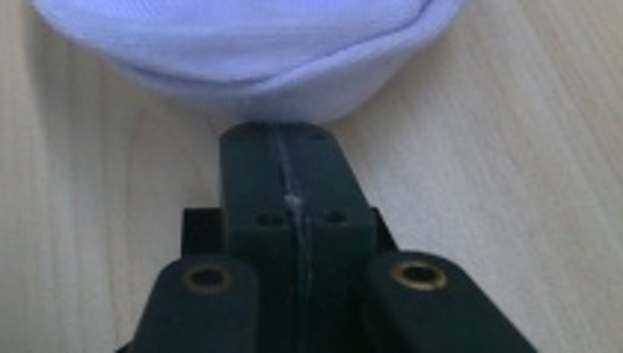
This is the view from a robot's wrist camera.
Looking at this photo, is the spot at pixel (247, 90) farther from the camera than the spot at pixel (568, 203)?
No.

Looking at this photo, what's the depth of the spot at pixel (440, 318) in inches?
2.5

distance from camera to the spot at pixel (416, 336) in inches?
2.5

Has the spot at pixel (129, 327) got more than 5.7 inches of space between it and the camera?
No.

Estimate the real-world distance between the spot at pixel (247, 90) and the spot at pixel (440, 318). Use inches.
1.8

How far does the spot at pixel (538, 126) lie from the point of view of this shot in inches?
5.0

Tell me how far into the scene the spot at pixel (514, 250) sits, measured from the camera. Use inches.
4.6

